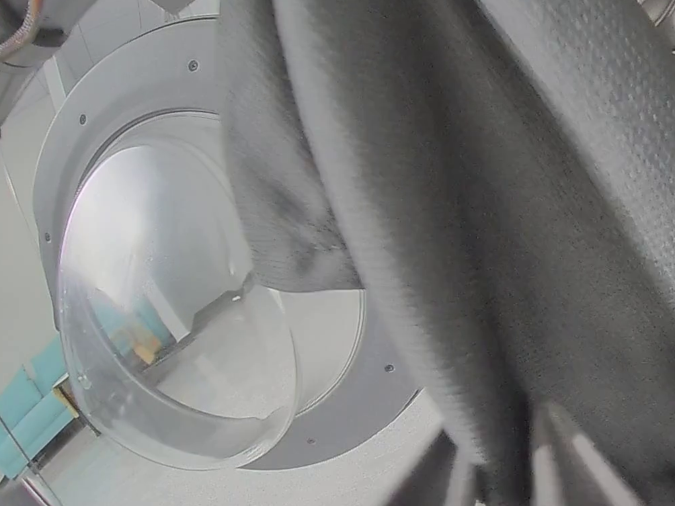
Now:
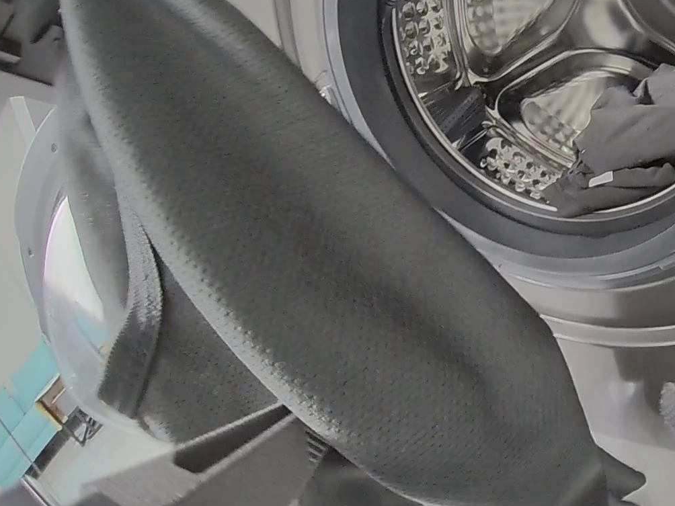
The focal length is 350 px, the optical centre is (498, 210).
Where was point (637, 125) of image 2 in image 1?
out of view
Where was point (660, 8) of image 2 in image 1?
out of view
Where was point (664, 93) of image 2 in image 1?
out of view
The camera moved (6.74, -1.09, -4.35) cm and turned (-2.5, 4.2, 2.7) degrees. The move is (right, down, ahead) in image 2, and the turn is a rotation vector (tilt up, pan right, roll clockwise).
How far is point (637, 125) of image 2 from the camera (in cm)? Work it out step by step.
Same point in image 1: out of view, so can't triangulate
Depth: about 26.7 cm
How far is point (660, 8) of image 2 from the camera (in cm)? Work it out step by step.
Same point in image 1: out of view, so can't triangulate
Depth: about 34.7 cm
